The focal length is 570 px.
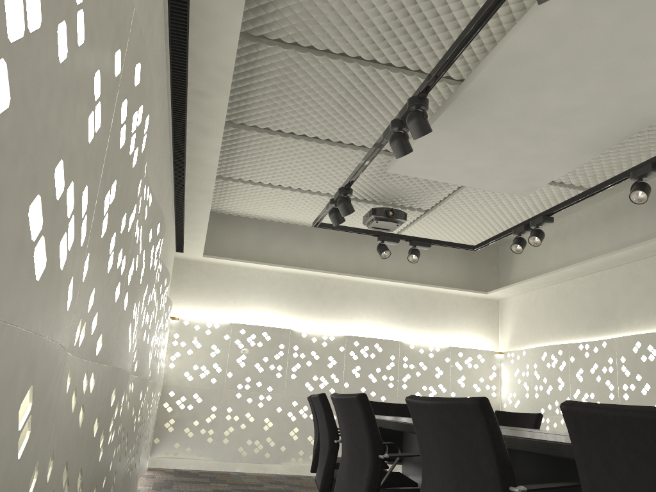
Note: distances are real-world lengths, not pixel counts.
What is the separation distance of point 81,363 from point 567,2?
77.1 inches

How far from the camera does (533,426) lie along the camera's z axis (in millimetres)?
3772

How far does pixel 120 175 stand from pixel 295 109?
2.55 m

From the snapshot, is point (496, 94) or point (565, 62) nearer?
point (565, 62)

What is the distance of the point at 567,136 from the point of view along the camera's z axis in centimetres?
298

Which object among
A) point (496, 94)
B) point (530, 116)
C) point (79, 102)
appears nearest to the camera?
point (79, 102)

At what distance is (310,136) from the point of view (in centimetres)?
396

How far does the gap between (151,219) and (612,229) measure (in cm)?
424

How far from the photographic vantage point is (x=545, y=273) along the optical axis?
583 cm

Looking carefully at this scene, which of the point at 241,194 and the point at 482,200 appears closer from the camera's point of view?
the point at 482,200

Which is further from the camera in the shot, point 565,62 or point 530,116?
point 530,116

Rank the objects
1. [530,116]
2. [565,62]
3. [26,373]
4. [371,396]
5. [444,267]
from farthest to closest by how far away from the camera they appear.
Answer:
1. [444,267]
2. [371,396]
3. [530,116]
4. [565,62]
5. [26,373]

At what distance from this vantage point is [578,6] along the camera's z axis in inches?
80.6

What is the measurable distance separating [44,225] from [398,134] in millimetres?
2256

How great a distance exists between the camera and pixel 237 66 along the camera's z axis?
10.5 feet

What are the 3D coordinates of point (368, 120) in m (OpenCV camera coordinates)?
(0.26, -0.81, 3.68)

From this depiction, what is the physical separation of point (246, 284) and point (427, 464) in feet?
14.5

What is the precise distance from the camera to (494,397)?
244 inches

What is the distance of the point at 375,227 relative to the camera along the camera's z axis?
511 centimetres

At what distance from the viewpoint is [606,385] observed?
4.67 m

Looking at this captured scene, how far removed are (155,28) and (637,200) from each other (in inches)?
102

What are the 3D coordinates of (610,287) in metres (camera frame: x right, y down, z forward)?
(2.43, 0.36, 4.89)

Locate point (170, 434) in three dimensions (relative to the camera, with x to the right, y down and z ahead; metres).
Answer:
(-1.47, 1.76, 5.31)
